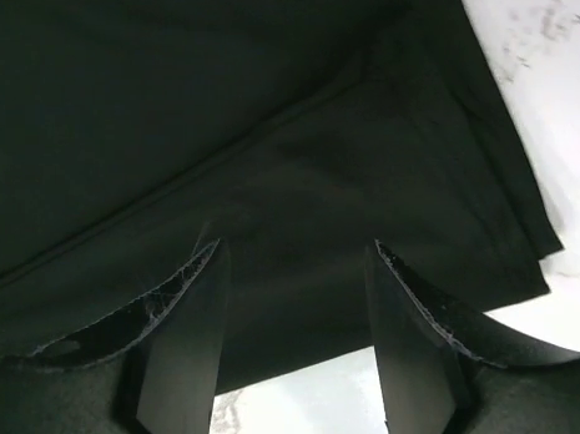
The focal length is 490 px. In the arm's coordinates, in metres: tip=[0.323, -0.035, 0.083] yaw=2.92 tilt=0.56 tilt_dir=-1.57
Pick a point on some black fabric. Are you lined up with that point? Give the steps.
Black fabric: at (152, 71)
Going straight down, the gripper lands at: (316, 187)
Error right in the image: about -0.068 m
Error up in the image: about 0.048 m
Image right, in the arm's axes = (cos(yaw), sin(yaw)) = (cos(2.92), sin(2.92)) = (-0.976, 0.220)
Image up, in the arm's axes = (-sin(yaw), cos(yaw)) = (-0.220, -0.976)
Move = error right * image right + error up * image up = -0.068 * (-0.976, 0.220) + 0.048 * (-0.220, -0.976) = (0.056, -0.062) m
Target = tip + move = (0.323, -0.035) + (0.056, -0.062) = (0.379, -0.097) m
Length of the move = sqrt(0.056^2 + (-0.062)^2) = 0.084 m
Lined up (within 0.02 m)? 0.084 >= 0.02, so no
